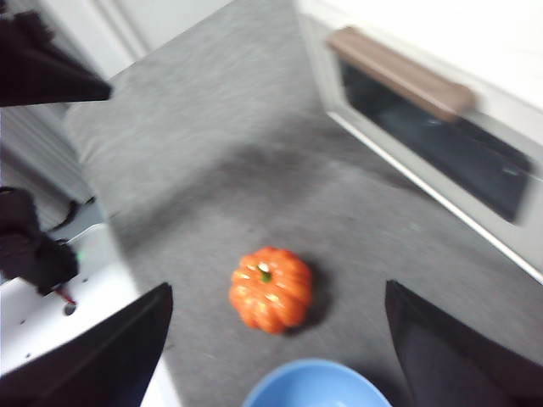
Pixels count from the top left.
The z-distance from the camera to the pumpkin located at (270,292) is 0.36 metres.
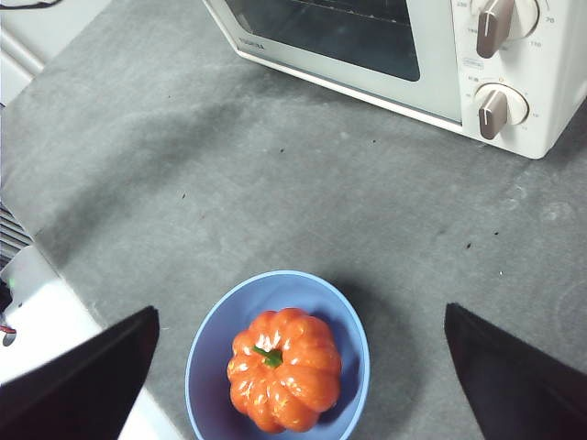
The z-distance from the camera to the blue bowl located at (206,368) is 0.31 metres.
